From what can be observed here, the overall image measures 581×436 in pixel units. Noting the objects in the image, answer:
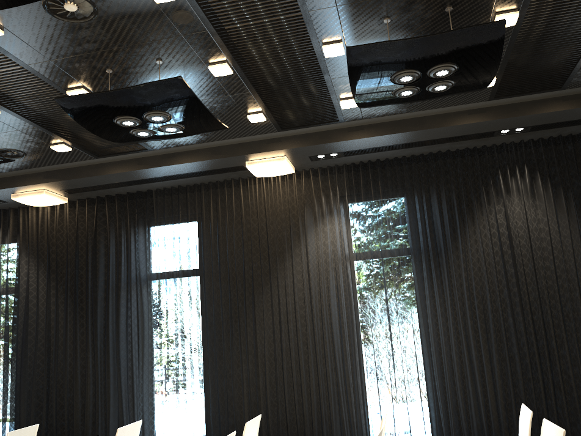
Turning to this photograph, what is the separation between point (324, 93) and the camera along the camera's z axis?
524cm

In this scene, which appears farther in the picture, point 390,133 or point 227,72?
point 390,133

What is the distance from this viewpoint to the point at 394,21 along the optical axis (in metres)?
4.04

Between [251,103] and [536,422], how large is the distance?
4500 mm

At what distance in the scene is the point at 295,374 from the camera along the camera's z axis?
641 cm

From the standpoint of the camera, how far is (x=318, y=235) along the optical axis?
6663mm

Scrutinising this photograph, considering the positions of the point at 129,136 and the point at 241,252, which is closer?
the point at 129,136

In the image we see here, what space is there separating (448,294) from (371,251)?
101cm

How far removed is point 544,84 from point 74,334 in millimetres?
6289

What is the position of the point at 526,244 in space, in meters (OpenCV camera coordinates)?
(2.71, 0.30, 6.20)

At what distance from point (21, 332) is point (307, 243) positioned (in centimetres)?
414

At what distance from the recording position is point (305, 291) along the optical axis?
657 centimetres

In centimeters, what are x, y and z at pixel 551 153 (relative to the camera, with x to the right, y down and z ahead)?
(303, -75, 630)

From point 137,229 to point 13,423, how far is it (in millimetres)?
2979

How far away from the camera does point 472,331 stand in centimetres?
605

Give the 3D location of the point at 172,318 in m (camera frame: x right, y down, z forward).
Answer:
(-1.53, 1.30, 7.01)

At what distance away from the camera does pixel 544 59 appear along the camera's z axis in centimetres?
486

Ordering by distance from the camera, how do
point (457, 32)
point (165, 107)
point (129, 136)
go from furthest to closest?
1. point (129, 136)
2. point (165, 107)
3. point (457, 32)

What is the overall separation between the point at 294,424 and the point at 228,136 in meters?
3.48

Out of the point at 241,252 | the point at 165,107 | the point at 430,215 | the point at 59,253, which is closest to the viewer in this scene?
the point at 165,107

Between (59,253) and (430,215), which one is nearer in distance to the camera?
(430,215)

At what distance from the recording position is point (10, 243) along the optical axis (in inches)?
299

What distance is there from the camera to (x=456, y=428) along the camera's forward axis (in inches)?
234
